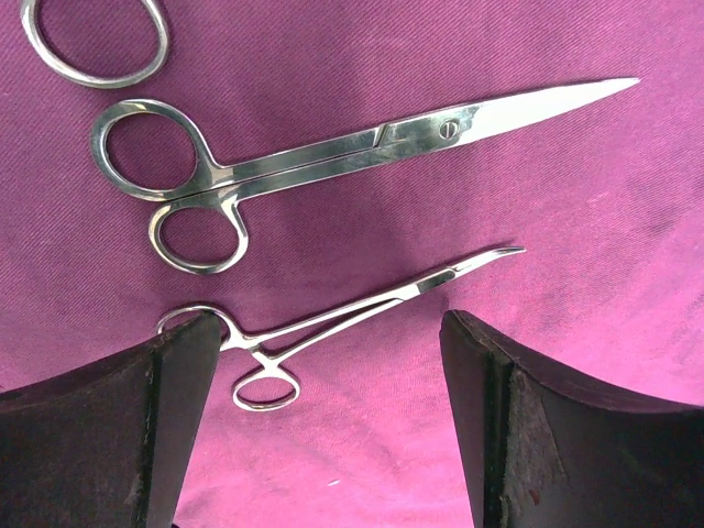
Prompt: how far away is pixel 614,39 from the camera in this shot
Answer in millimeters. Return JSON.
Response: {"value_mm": 101}

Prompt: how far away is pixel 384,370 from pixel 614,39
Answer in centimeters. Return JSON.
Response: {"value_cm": 13}

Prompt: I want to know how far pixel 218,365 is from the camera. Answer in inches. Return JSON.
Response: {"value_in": 6}

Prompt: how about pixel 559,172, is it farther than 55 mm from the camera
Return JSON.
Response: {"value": true}

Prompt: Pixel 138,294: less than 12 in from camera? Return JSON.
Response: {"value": true}

